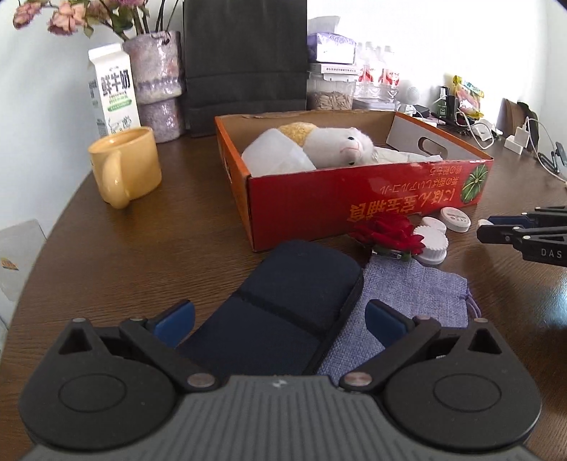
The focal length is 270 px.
camera range to the purple cloth pouch at pixel x=414, y=294 (millimetres): 180
the milk carton at pixel x=113, y=93 depth from viewpoint (millimetres): 364
the yellow mug at pixel x=124, y=165 vs the dark blue zip case at pixel x=282, y=308 depth delta (millimetres): 131
